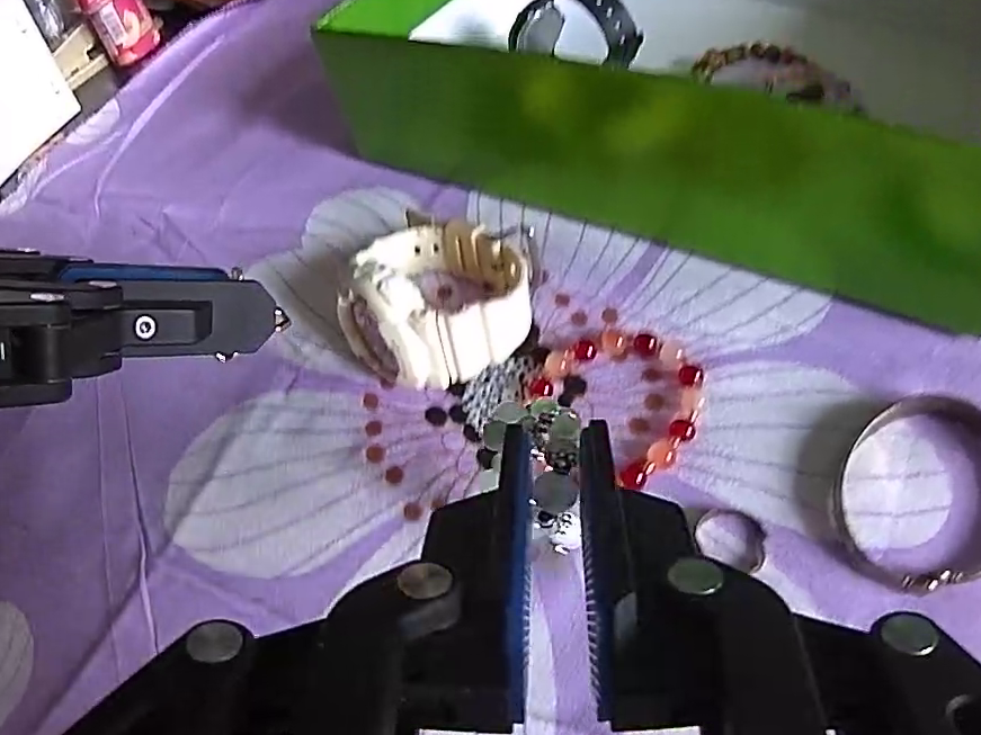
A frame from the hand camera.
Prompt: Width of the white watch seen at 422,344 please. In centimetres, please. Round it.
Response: 6

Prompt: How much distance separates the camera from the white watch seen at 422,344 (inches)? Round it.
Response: 8

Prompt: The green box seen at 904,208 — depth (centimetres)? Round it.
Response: 18

